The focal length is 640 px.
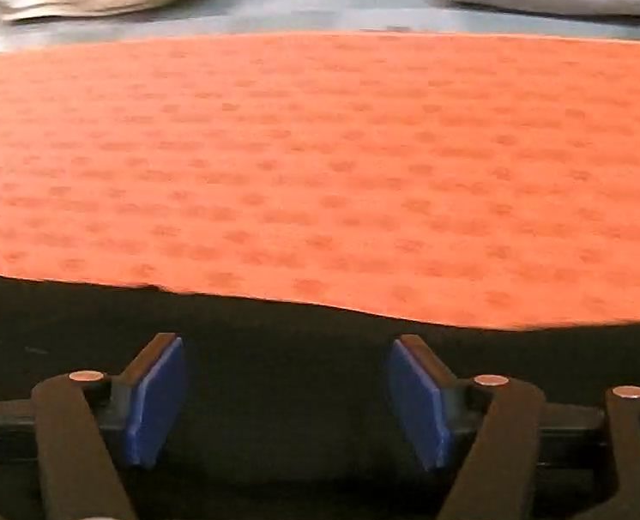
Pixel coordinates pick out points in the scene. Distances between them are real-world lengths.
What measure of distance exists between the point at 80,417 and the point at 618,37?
1.531 feet

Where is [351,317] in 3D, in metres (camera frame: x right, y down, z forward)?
(0.013, 0.024, 0.272)

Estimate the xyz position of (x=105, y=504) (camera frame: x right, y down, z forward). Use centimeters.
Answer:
(-2.3, 2.7, 6.3)

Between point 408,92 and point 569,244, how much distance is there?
160 millimetres

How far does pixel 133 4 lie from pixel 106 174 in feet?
0.787

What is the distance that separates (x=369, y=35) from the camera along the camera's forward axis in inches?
18.25

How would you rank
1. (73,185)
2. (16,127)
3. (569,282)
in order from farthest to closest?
(16,127)
(73,185)
(569,282)

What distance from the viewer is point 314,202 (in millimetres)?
350

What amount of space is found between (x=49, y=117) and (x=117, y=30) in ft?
0.445

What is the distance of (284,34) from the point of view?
0.483 m

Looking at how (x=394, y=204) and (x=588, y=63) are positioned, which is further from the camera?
(x=588, y=63)

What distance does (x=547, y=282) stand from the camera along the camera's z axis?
0.955ft

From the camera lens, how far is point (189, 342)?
27.6cm

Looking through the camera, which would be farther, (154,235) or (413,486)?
(154,235)

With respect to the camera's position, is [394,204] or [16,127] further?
[16,127]

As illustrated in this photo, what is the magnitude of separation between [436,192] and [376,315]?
0.099 metres

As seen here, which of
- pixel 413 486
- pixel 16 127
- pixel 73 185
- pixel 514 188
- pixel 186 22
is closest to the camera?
pixel 413 486

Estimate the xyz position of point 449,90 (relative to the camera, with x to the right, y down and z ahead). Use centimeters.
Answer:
(8.5, -10.9, 40.2)

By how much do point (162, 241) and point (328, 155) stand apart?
4.29 inches

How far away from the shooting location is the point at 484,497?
66mm

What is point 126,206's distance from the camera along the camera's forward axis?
1.213ft

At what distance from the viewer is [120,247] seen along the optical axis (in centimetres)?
34.7

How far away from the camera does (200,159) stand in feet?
1.280
